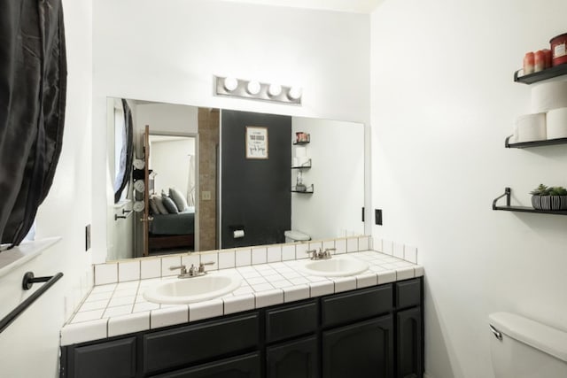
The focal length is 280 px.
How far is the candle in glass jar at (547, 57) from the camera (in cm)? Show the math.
Opposite edges: (547, 49), (548, 67)
Actual span: about 8.1 cm
Span in the image = sqrt((548 - 547)^2 + (67 - 49)^2) = 18 px
Depth = focal length * actual span / span in the image = 280 * 8.1 / 18 = 126.0 cm
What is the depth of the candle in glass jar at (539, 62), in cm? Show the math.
Opposite edges: (540, 50), (539, 71)
Actual span: about 9.1 cm
Span in the image = sqrt((540 - 539)^2 + (71 - 50)^2) = 21 px
Depth = focal length * actual span / span in the image = 280 * 9.1 / 21 = 121.3 cm
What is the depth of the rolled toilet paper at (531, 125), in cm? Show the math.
Opposite edges: (514, 128), (546, 128)
Actual span: about 13.8 cm
Span in the image = 546 - 514 = 32 px
Depth = focal length * actual span / span in the image = 280 * 13.8 / 32 = 120.8 cm
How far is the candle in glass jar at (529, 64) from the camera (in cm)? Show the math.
Opposite edges: (528, 52), (528, 74)
Actual span: about 10.1 cm
Span in the image = 74 - 52 = 22 px
Depth = focal length * actual span / span in the image = 280 * 10.1 / 22 = 128.5 cm
